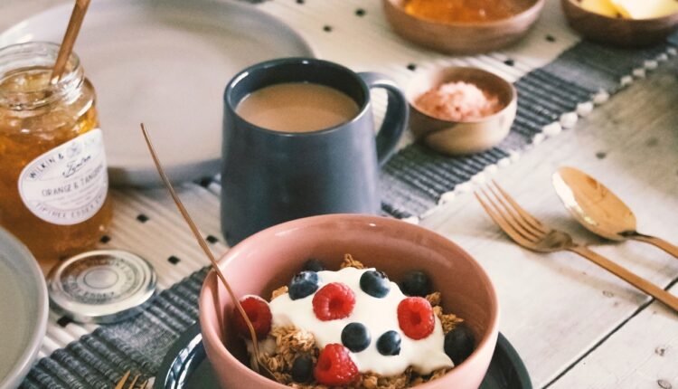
[INFO] the small wooden bowl at (467, 128) grip opening: 0.071 metres
[INFO] the navy blue mug at (305, 156) grip opening: 0.120 metres
[INFO] the raspberry at (334, 366) grip opening: 0.020 metres
[INFO] the blueberry at (459, 344) grip opening: 0.015 metres
[INFO] the metal jar lid at (101, 286) span: 0.062 metres
[INFO] farther from lens, the blueberry at (459, 344) or the metal jar lid at (101, 286): The metal jar lid
[INFO] the navy blue mug at (305, 156) or the small wooden bowl at (467, 128) nearer camera: The navy blue mug
